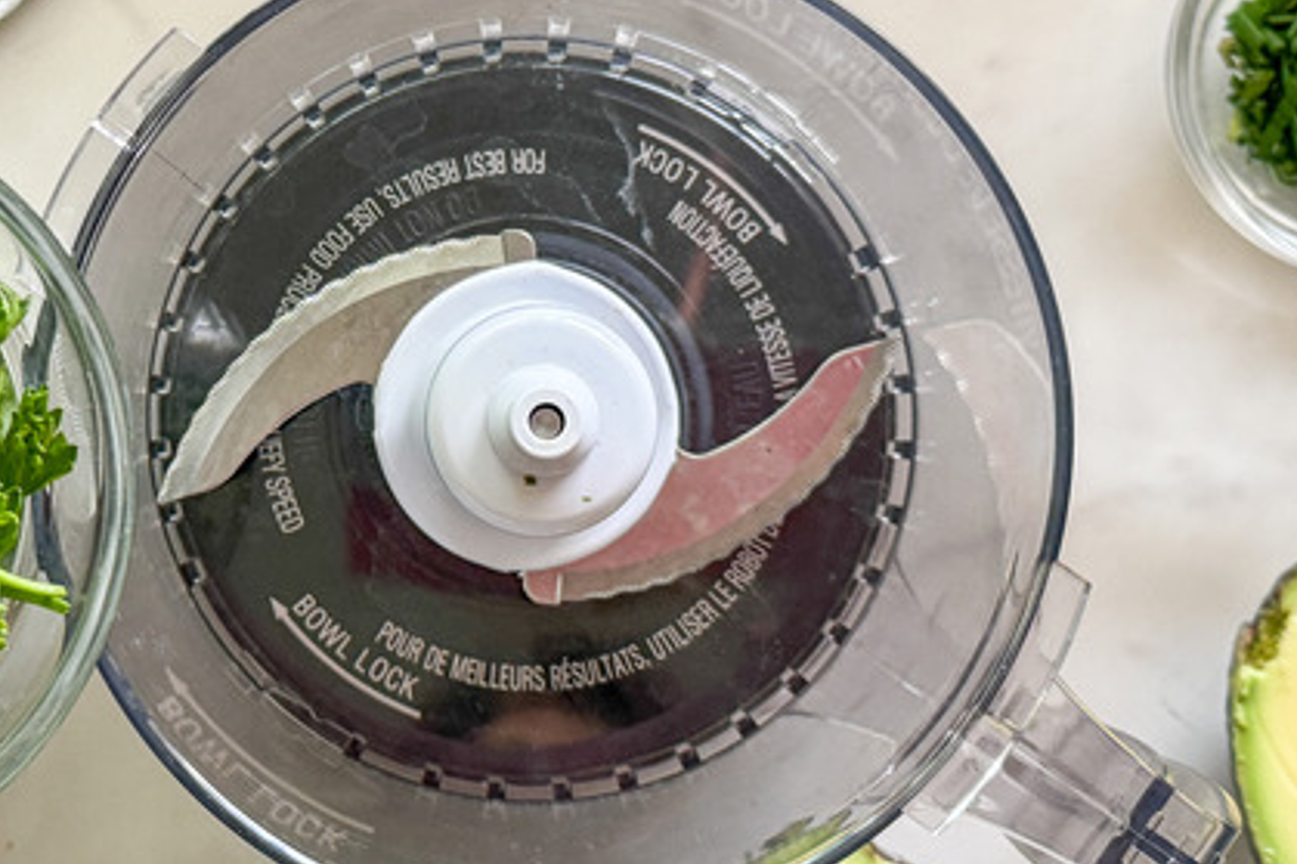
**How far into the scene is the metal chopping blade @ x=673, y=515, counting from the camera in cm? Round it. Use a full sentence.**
Seen from the camera, the metal chopping blade @ x=673, y=515 lies at a depth of 54cm.

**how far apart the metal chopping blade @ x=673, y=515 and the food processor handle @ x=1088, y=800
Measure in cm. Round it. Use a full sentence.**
The direct distance between the metal chopping blade @ x=673, y=515 and the food processor handle @ x=1088, y=800 works out to 9cm.

